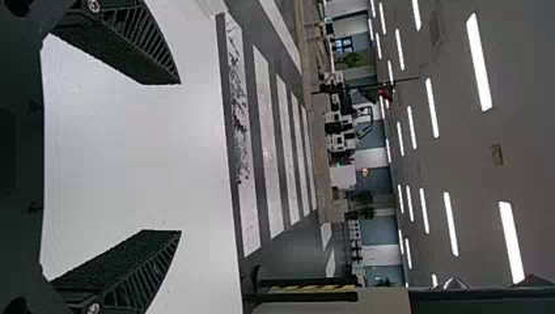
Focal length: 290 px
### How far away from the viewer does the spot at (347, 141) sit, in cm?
That's 955.6 cm.

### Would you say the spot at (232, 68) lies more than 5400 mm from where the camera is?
Nope

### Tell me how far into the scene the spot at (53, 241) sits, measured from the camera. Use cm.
About 24.6 cm from the camera.

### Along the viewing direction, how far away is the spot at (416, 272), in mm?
Its depth is about 10057 mm.

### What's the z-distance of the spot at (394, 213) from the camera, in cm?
It's about 1205.6 cm away.

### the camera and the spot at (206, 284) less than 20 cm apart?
Nope

